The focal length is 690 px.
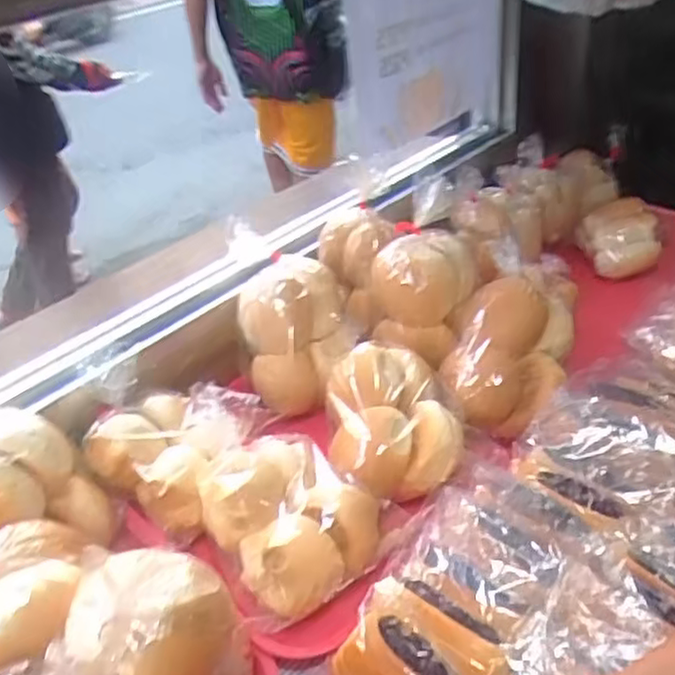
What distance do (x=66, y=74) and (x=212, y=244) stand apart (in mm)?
912

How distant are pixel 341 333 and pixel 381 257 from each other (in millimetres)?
86

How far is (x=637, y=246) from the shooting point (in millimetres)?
859

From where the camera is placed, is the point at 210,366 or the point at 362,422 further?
the point at 210,366

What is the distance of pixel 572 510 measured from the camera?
0.518m

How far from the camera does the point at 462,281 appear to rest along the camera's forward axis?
0.689 meters

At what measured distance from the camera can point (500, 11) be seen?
32.45 inches

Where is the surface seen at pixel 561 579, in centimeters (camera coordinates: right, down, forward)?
(15.2, 16.5, 46.7)

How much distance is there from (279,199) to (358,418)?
0.550m

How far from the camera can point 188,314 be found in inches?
27.52

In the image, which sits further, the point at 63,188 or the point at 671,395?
the point at 63,188

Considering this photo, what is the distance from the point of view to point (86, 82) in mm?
1684

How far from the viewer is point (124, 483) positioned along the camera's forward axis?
1.970 ft

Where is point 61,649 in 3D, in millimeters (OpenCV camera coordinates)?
(-157, 178, 390)

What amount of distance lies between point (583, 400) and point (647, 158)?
762 mm

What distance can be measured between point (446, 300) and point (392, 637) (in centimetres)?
33.9

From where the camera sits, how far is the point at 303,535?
20.09 inches

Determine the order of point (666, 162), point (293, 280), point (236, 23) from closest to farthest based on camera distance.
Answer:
point (293, 280), point (666, 162), point (236, 23)

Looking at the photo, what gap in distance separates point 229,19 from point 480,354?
129.9 centimetres

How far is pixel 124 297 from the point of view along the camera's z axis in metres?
0.916

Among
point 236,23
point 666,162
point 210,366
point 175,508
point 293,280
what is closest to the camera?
point 175,508

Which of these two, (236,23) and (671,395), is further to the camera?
(236,23)

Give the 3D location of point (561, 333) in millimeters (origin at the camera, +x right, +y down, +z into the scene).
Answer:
(214, -4, 657)
